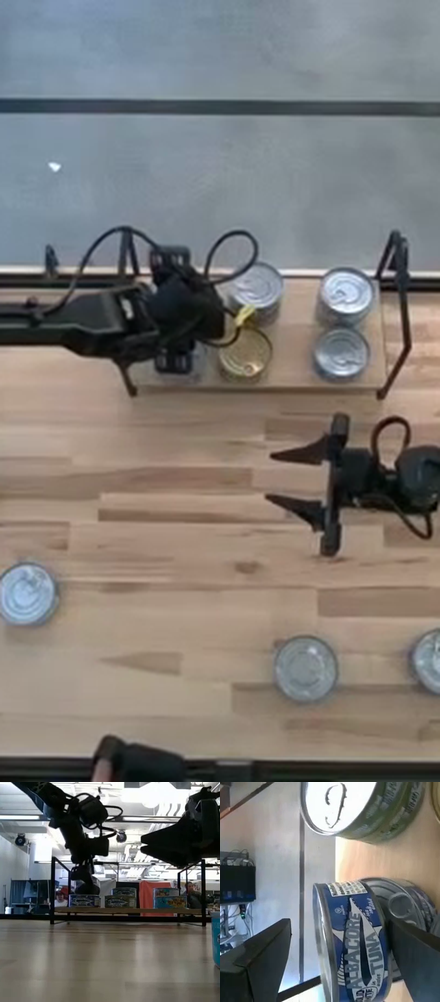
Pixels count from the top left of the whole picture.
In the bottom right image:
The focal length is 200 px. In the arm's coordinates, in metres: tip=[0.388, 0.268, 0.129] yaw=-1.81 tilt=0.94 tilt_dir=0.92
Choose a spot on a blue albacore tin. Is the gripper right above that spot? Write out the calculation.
Blue albacore tin: pixel (356, 942)
Spot straight below the gripper: (342, 928)
Gap right in the picture ≈ 0.013 m
Gap up in the picture ≈ -0.005 m
Picture right, in the arm's axes = (cos(yaw), sin(yaw)) = (cos(-1.81), sin(-1.81)) = (-0.237, -0.972)
Picture up, in the arm's axes = (-sin(yaw), cos(yaw)) = (0.972, -0.237)
Move = gap right × picture right + gap up × picture up = 0.013 × (-0.237, -0.972) + (-0.005) × (0.972, -0.237) = (-0.008, -0.011) m
New position = tip + move = (0.388, 0.268) + (-0.008, -0.011) = (0.380, 0.257) m
Length of the move = √((-0.008)² + (-0.011)²) = 0.014 m
Lined up (within 0.02 m)? 0.014 < 0.02, so yes
